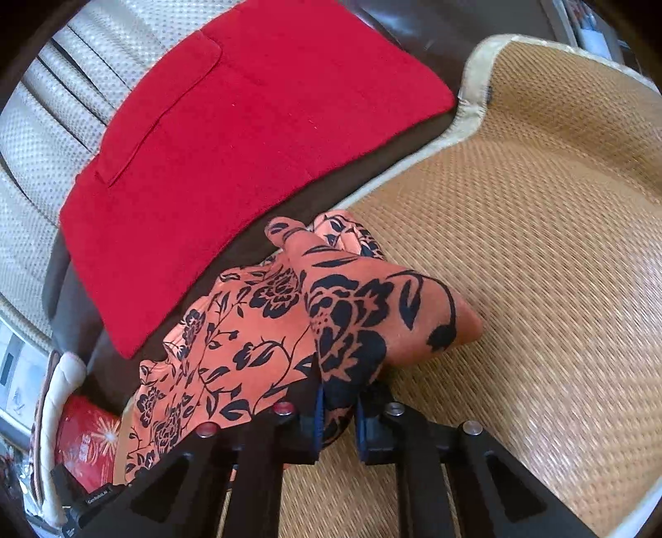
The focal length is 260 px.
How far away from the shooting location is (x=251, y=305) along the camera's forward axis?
224mm

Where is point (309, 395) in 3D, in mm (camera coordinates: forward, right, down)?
(92, -10, 41)

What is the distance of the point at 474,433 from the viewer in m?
0.066

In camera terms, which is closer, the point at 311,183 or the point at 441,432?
the point at 441,432

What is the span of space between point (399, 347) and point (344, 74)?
0.389 m

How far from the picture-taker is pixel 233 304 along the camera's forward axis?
0.785 ft

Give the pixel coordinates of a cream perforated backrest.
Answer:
(45, 137)

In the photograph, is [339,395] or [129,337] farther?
[129,337]

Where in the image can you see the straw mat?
(538, 248)

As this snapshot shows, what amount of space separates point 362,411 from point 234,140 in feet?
1.266

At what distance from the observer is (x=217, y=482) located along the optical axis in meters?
0.054

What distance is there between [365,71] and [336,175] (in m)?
0.183

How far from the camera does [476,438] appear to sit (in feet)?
0.208

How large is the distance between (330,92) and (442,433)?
404 millimetres

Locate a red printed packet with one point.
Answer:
(86, 443)

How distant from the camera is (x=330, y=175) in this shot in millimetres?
351

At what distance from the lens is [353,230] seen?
0.771ft

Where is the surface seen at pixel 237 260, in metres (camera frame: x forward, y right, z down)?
(0.381, -0.154, -0.045)

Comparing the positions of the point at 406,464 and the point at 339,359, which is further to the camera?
the point at 339,359

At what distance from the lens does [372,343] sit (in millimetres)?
100
